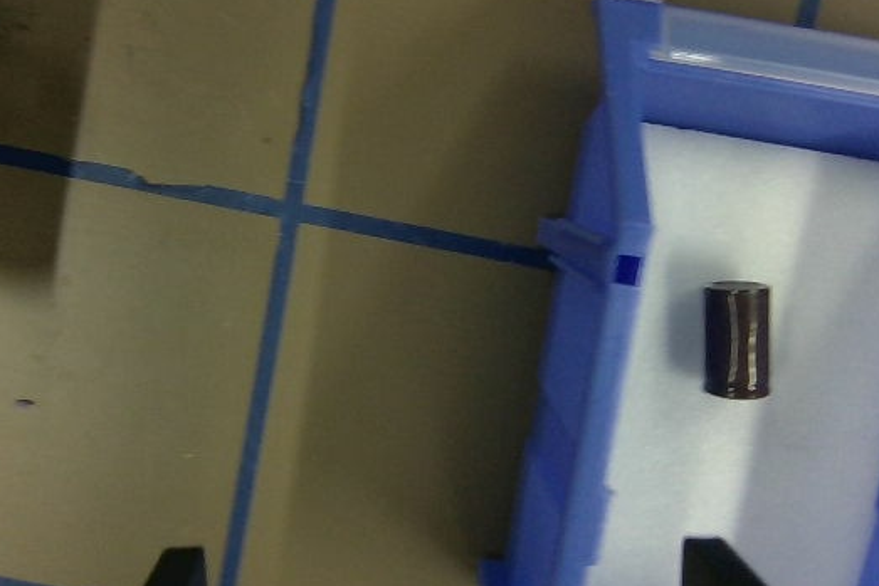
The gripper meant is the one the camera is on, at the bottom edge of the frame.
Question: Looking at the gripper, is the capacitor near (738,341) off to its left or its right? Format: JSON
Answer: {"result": "right"}

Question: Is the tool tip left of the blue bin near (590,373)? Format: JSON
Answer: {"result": true}

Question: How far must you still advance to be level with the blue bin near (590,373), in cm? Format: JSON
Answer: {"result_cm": 13.6}

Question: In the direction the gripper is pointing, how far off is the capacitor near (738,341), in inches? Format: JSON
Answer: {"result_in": 8.7}

